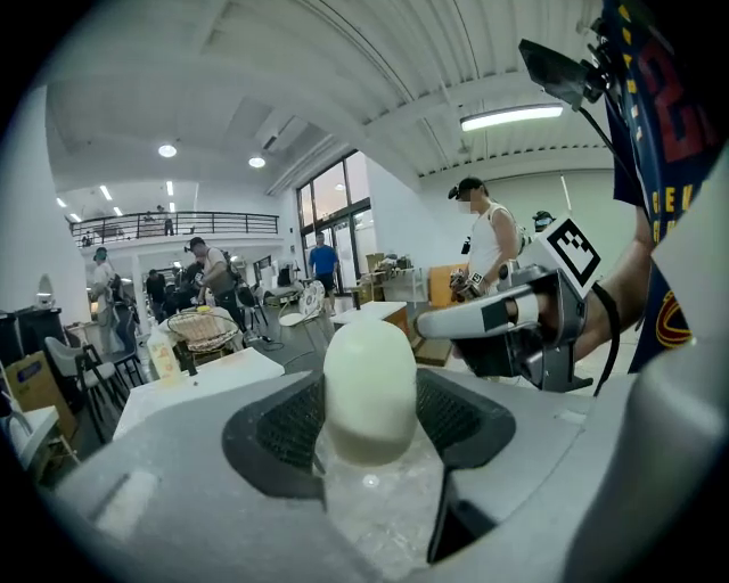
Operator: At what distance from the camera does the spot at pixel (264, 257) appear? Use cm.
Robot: ~683.2 centimetres.
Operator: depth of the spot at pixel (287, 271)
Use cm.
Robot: ~610.6 centimetres.
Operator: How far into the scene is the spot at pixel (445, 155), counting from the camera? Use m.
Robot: ~2.378 metres.
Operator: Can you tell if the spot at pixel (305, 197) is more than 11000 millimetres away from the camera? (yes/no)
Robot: No.
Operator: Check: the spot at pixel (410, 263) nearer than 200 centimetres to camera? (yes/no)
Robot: No.
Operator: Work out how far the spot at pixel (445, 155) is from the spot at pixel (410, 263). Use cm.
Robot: ~203.6 centimetres.
